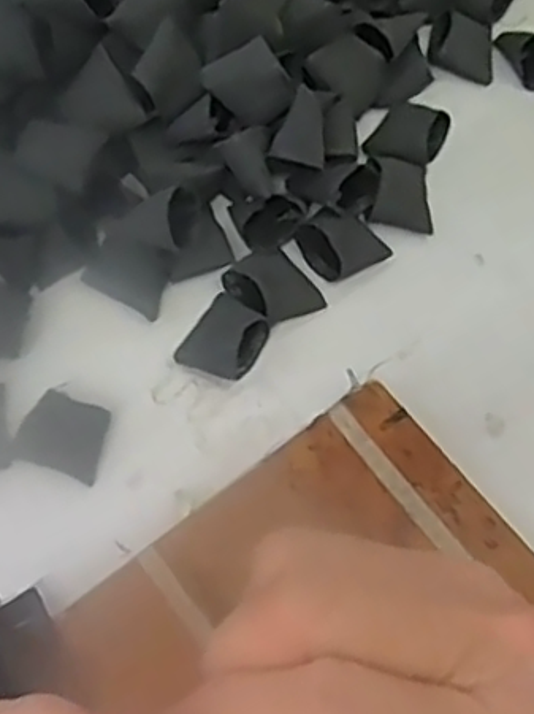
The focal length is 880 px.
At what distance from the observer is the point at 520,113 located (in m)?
0.498

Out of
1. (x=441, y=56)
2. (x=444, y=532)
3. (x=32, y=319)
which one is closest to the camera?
(x=444, y=532)

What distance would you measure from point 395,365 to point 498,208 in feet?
0.353

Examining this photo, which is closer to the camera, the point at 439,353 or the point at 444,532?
the point at 444,532

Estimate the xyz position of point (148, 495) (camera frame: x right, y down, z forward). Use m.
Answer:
(-0.056, 0.065, 0.410)

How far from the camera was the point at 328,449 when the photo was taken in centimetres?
40.7

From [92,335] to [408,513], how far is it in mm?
174

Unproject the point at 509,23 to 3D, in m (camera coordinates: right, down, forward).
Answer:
(0.141, -0.195, 0.517)

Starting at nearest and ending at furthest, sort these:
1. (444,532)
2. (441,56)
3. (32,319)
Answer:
(444,532)
(32,319)
(441,56)

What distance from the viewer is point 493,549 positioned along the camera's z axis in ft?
1.289

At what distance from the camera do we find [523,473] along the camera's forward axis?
429mm

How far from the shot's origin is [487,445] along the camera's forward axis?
0.431 m

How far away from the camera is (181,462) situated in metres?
0.417

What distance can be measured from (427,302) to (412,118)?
0.105 meters

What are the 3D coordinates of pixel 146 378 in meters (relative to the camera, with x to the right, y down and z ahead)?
(-0.059, 0.010, 0.430)

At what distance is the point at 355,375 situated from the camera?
16.91 inches

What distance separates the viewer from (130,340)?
43.8 centimetres

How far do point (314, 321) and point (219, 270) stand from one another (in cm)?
5.5

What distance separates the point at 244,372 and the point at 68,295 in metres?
0.099

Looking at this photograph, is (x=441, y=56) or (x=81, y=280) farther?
(x=441, y=56)

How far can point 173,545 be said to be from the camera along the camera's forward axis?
388 millimetres

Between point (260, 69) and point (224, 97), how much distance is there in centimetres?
2.3
